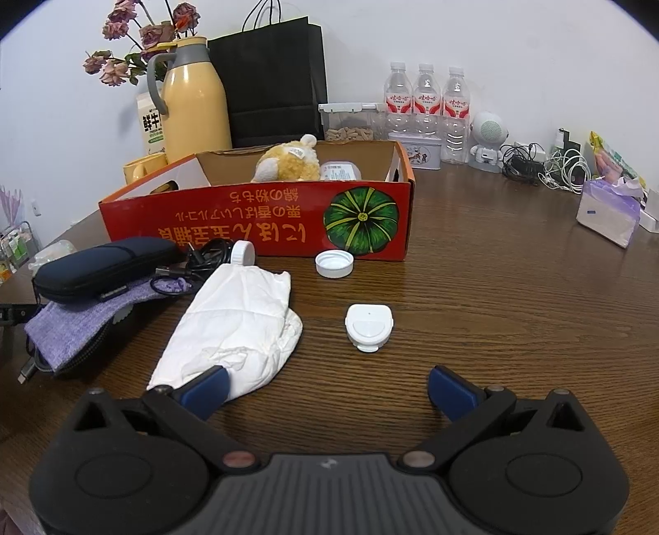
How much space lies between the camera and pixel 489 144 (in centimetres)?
53.6

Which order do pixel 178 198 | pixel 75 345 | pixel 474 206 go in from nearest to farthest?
pixel 75 345
pixel 178 198
pixel 474 206

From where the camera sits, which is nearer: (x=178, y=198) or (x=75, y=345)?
(x=75, y=345)

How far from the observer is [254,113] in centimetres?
55.6

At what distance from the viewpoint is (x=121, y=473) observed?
1.67 inches

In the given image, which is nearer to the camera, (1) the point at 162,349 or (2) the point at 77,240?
(1) the point at 162,349

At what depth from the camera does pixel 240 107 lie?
0.556 m

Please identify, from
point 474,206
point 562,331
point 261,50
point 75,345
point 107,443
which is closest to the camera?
point 107,443

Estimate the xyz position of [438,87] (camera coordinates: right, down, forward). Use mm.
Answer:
(231, -448, 512)

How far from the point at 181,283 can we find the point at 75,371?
0.366ft

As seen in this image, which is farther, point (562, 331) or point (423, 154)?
point (423, 154)

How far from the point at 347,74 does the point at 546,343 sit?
0.671 meters

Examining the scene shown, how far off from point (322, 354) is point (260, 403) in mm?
47

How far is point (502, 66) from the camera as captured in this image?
45.6 centimetres

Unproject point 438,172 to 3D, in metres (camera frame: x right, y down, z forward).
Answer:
(0.203, -0.236, 0.522)

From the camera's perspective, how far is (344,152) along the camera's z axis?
1.336ft

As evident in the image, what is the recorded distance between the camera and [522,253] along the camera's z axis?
26.8cm

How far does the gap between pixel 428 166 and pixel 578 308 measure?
0.428m

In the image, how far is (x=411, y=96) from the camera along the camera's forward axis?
530 millimetres

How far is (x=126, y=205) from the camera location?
0.826 ft

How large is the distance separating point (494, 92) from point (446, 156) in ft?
0.684

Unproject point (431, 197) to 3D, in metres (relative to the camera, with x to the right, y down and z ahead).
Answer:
(0.142, -0.140, 0.397)

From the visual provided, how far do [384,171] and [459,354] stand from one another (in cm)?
32.8
